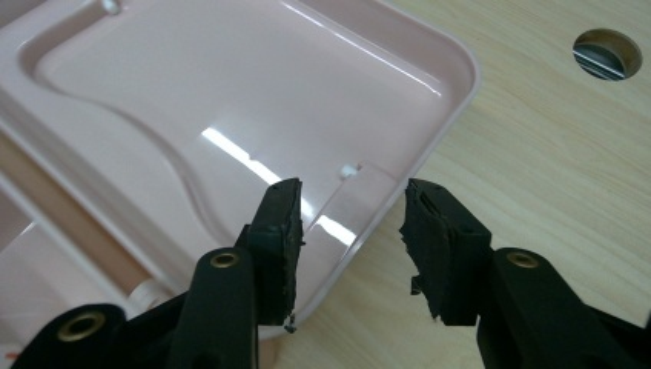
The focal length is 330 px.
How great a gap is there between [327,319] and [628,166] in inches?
9.29

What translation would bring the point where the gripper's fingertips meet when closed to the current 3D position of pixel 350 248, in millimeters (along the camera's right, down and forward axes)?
(1, 17, 9)

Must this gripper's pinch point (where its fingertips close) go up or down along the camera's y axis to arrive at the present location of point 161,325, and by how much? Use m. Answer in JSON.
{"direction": "down", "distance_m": 0.020}

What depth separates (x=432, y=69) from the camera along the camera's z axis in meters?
0.168

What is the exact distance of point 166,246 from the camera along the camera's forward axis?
120 mm

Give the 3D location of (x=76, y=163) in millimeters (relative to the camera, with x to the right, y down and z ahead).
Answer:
(-101, -8, 134)

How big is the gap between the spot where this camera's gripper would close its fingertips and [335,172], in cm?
3.9

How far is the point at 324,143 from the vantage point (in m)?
0.156

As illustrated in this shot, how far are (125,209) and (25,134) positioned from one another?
0.054 m

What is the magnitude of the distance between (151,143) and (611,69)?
336mm

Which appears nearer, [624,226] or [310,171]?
[310,171]

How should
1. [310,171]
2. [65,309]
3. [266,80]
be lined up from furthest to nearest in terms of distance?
[65,309]
[266,80]
[310,171]

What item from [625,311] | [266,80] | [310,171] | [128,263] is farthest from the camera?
[625,311]

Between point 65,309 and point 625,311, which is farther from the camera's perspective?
point 65,309

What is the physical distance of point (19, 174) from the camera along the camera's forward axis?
123 millimetres

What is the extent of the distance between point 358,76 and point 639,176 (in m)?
0.217

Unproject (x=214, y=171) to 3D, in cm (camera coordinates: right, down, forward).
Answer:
(-4.9, -0.6, 14.9)

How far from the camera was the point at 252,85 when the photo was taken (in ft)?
0.557

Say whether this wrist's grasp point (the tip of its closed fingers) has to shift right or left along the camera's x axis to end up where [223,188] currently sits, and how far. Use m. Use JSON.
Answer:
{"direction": "left", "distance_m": 0.053}

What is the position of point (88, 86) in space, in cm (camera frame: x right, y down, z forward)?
(-11.8, -4.8, 16.5)

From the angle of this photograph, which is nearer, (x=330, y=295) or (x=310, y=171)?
(x=310, y=171)

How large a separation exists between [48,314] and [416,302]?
0.821ft

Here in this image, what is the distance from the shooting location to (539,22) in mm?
277

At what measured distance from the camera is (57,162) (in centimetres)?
13.0

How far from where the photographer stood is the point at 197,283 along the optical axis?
0.202 feet

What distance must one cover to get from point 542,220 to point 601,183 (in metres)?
0.052

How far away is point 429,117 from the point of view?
160mm
